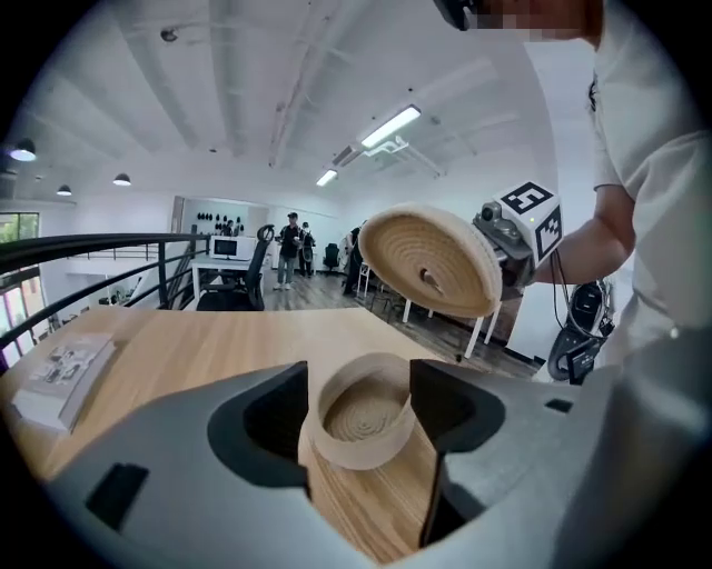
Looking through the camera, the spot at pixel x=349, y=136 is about 2.802 m away.
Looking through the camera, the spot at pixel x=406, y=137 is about 2.368 m away.
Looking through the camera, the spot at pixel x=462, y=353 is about 1.835 m away.
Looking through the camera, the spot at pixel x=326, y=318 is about 0.638 m away.
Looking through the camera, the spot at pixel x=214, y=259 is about 1.515 m away.
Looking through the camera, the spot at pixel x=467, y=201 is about 2.351 m away.
